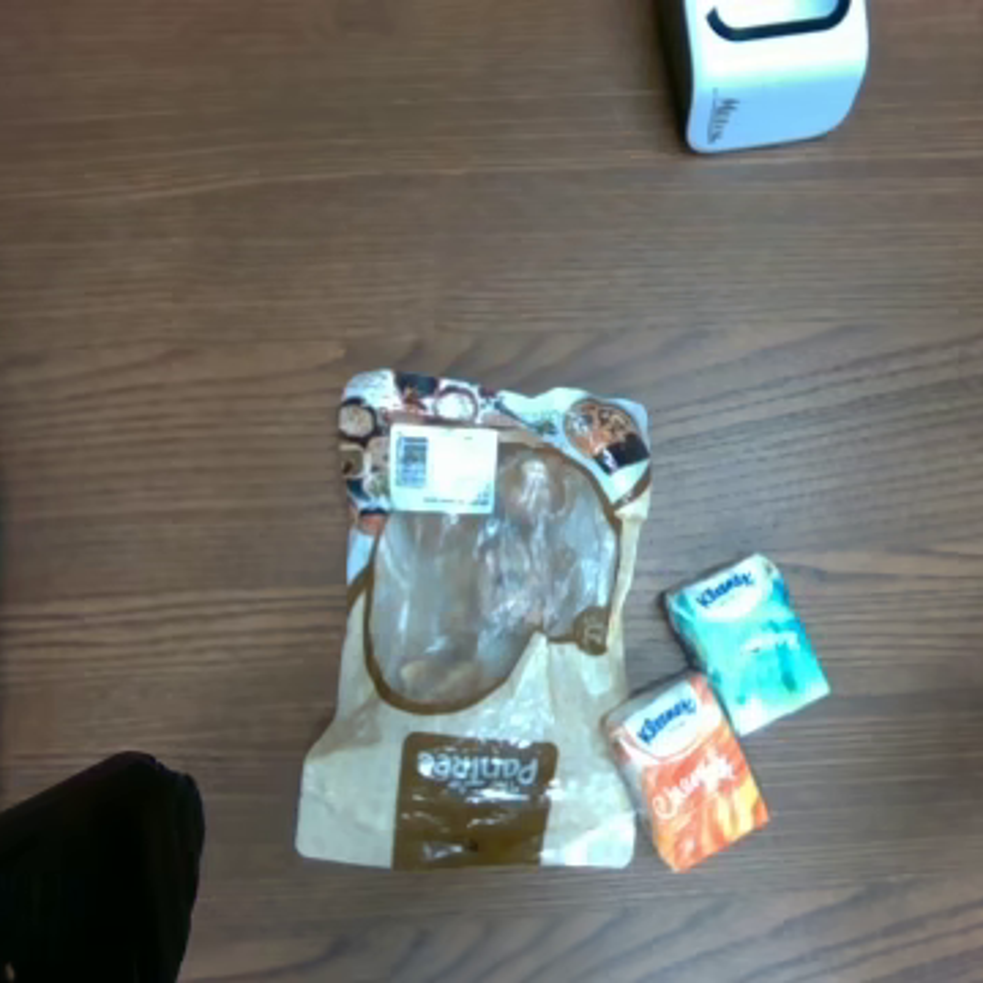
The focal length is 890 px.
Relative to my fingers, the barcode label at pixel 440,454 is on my left.
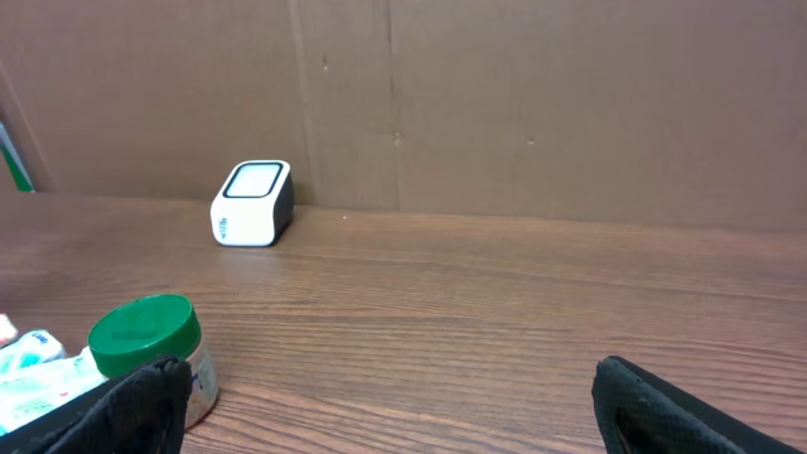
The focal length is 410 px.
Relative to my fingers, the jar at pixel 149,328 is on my left.
